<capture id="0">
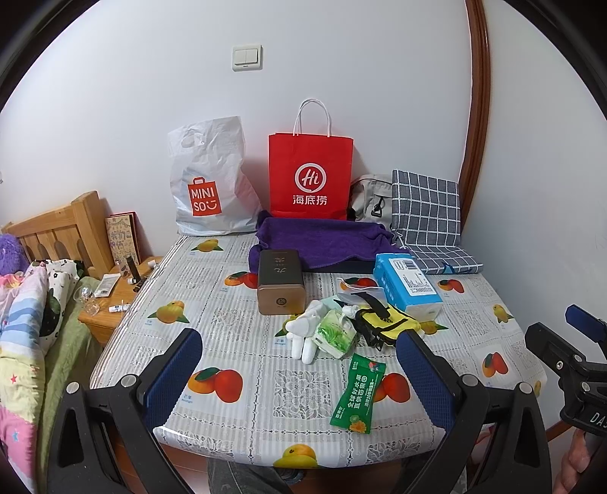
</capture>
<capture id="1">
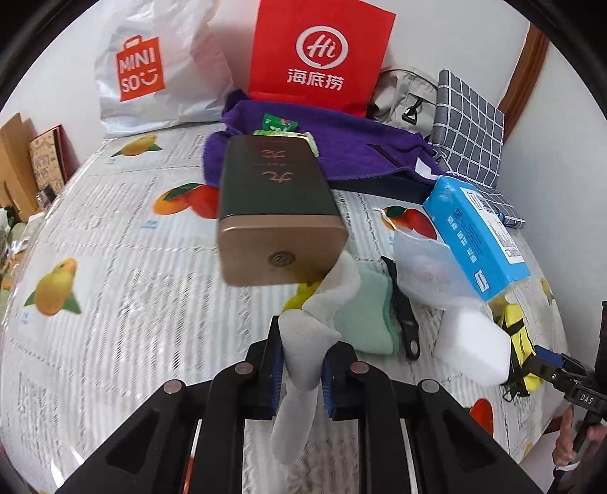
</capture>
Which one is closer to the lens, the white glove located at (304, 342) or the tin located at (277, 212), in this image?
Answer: white glove
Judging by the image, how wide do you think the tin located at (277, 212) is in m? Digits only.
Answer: 0.074
